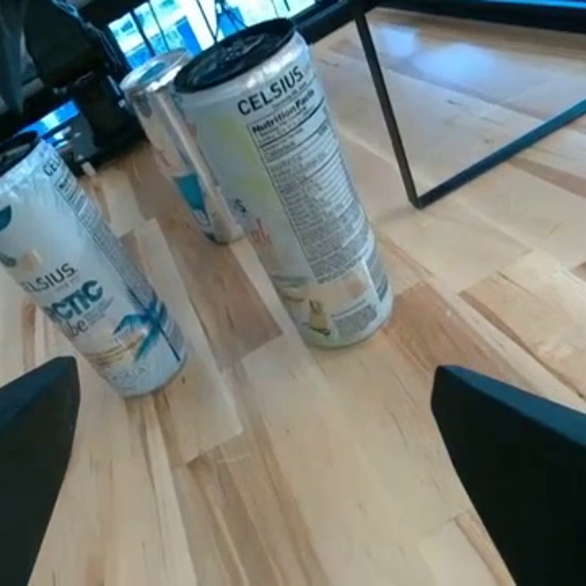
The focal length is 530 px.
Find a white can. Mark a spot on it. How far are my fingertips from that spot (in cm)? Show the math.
Where the fingertips would meet: at (268, 383), depth ≈ 10.9 cm
White can: at (148, 80), depth ≈ 33.4 cm
Ahead = object depth − fingertip depth = 33.4 − 10.9 = 22.5 cm
Right of the fingertips ≈ -5.4 cm
Down from the fingertips ≈ -15.4 cm
Distance = √(ahead² + right² + down²) = √(22.5² + (-5.4)² + (-15.4)²) = 27.8 cm
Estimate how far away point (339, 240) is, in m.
0.242
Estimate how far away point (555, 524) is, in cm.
7.7
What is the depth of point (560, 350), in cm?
22.9
